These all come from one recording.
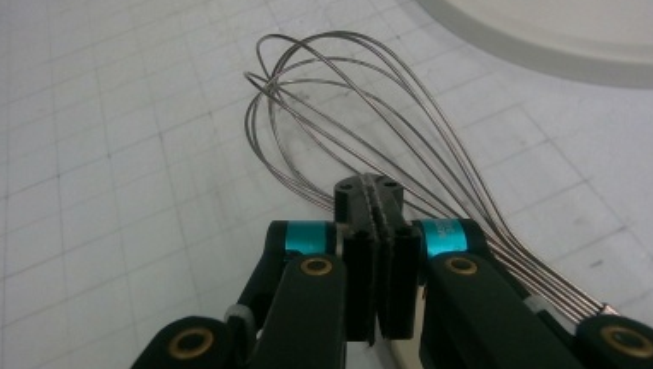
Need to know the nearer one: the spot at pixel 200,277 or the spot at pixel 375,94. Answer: The spot at pixel 200,277.
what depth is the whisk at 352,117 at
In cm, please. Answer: About 15.7 cm.
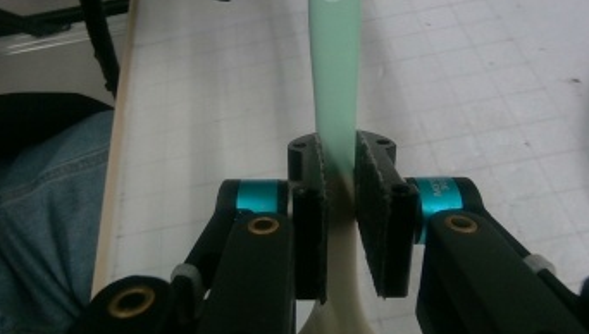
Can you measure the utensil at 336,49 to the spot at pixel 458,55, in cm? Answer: About 15.1 cm.
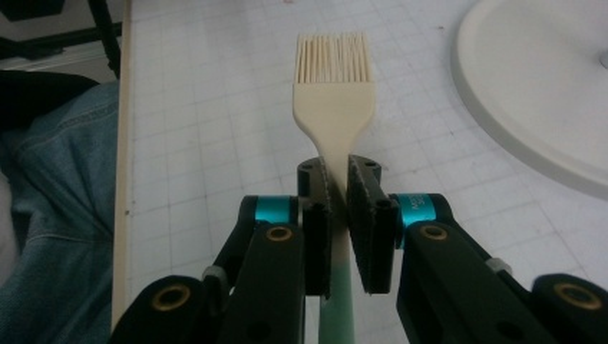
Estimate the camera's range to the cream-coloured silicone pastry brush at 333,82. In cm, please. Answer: About 10.5 cm.
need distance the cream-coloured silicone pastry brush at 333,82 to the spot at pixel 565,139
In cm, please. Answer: About 17.0 cm.
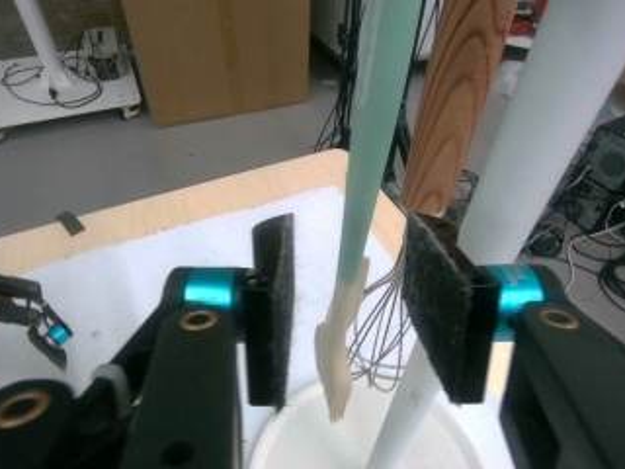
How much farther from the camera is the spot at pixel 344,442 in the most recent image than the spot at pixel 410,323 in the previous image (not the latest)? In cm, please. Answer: 31.4 cm.
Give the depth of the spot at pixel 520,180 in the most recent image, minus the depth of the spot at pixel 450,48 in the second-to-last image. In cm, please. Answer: -13.5 cm.
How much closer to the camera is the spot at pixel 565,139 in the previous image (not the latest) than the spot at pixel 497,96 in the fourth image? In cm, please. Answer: 198.2 cm.
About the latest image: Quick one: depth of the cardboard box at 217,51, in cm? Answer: About 173.9 cm.
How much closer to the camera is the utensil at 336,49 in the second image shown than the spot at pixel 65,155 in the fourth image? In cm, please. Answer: 161.0 cm.
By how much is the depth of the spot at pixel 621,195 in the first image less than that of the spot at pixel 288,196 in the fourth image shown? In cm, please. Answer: 52.0 cm.
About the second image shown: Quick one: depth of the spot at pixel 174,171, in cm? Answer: About 20.5 cm.
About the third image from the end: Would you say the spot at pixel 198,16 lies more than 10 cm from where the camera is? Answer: Yes.
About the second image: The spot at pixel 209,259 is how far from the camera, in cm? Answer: About 7.0 cm.
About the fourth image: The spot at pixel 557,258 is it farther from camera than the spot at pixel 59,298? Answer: Yes.
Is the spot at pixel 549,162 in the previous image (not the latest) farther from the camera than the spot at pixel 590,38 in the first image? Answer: Yes.
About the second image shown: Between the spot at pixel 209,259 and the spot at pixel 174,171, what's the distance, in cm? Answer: About 14.5 cm.
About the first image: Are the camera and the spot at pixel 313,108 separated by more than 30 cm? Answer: No.
